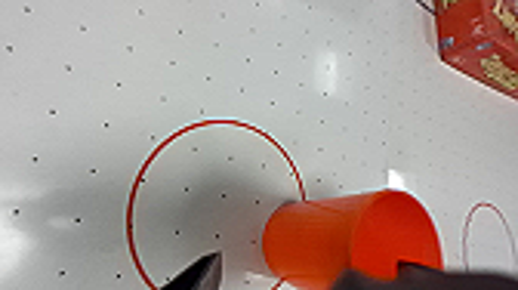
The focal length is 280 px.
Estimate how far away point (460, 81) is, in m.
0.368
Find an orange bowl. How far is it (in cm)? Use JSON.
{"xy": [349, 239], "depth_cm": 12.3}
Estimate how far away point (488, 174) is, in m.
0.364
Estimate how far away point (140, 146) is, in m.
0.162
